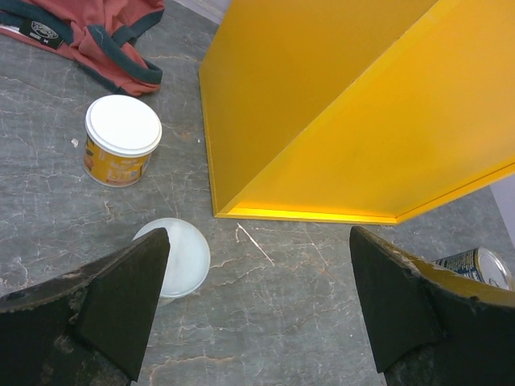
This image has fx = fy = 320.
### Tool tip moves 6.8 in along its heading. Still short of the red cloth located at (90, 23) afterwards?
yes

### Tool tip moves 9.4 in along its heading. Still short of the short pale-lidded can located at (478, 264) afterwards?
no

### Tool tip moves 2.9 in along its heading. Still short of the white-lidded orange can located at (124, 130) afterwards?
yes

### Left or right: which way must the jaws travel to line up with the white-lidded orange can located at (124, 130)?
left

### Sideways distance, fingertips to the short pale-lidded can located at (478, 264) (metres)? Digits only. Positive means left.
-0.301

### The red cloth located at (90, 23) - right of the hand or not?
no

